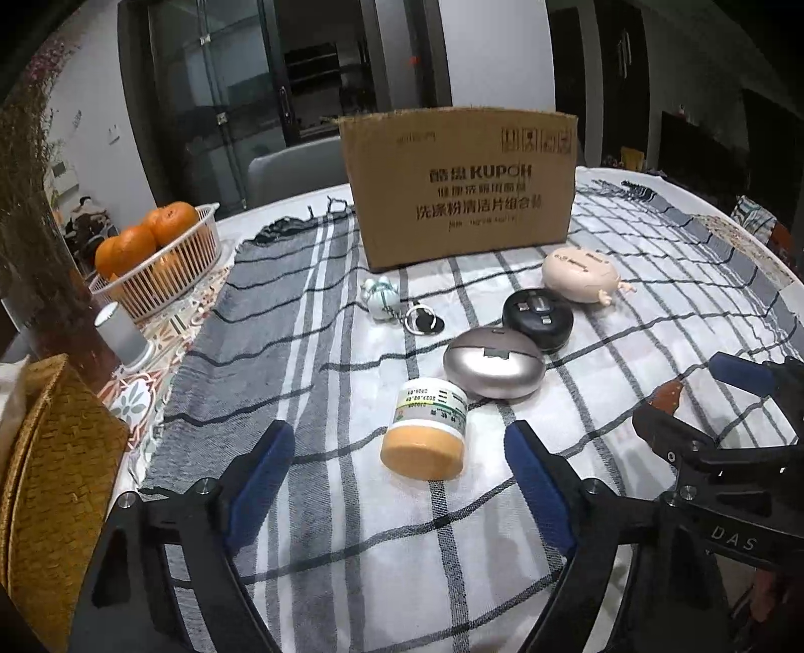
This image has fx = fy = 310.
How much jaw opening does the small labelled jar require? A rough figure will do. Tell me briefly.

About 0.04 meters across.

What's the range from the camera to the small labelled jar? A rough figure will do. Tell me briefly.

Approximately 0.13 meters.

